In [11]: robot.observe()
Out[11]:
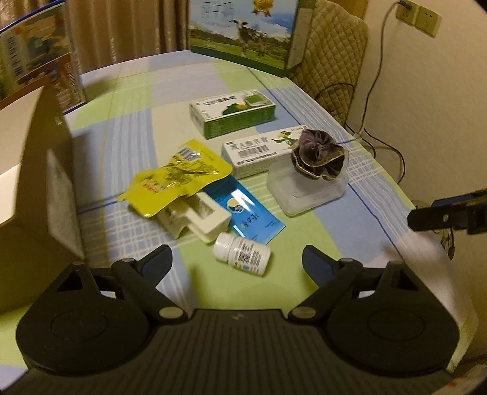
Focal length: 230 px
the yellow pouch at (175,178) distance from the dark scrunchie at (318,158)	14.2 centimetres
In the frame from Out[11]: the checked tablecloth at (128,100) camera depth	35.9 centimetres
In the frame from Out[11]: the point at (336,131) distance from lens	34.8 centimetres
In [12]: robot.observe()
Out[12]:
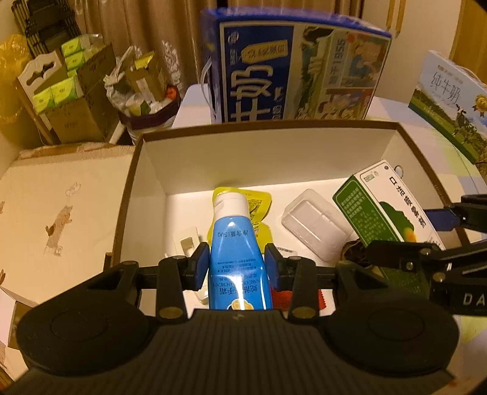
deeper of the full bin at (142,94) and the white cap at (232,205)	the full bin
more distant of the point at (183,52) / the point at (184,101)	the point at (183,52)
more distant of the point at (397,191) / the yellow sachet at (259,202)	the yellow sachet at (259,202)
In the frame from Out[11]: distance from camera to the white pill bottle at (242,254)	18.5 centimetres
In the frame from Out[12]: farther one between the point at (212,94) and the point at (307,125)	the point at (212,94)
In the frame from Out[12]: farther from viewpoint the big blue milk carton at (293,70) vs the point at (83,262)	the point at (83,262)
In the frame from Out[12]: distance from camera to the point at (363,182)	13.9 centimetres
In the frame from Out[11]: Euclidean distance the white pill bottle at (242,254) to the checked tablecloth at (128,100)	34.9 centimetres
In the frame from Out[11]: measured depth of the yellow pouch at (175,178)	20.9 centimetres
